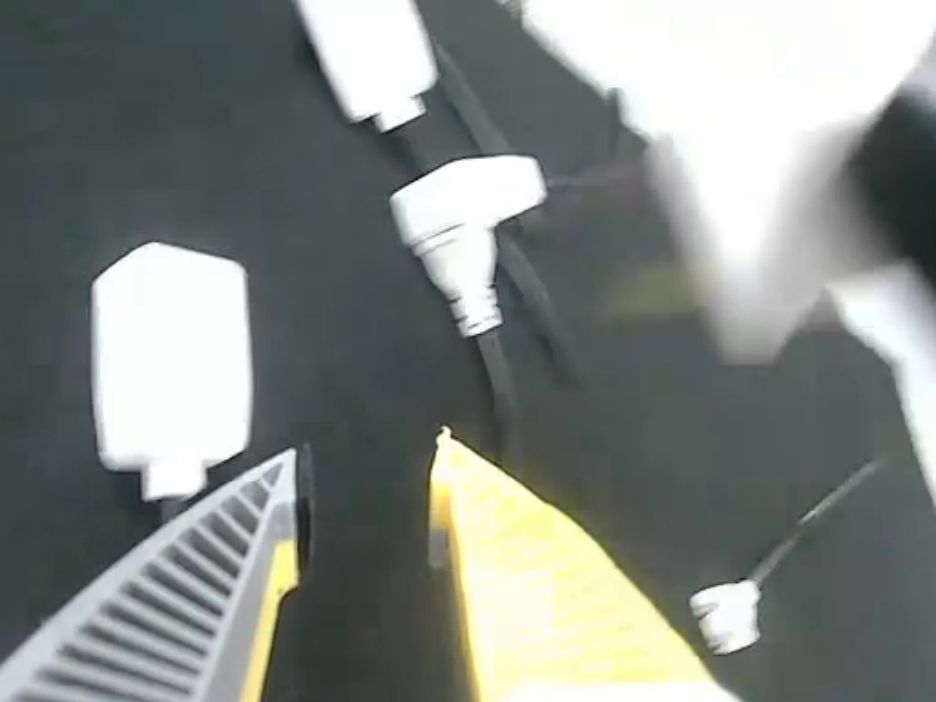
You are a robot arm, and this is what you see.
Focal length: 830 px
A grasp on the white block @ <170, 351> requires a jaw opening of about 36 mm.
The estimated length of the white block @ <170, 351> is 57 mm.
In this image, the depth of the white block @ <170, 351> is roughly 185 mm.
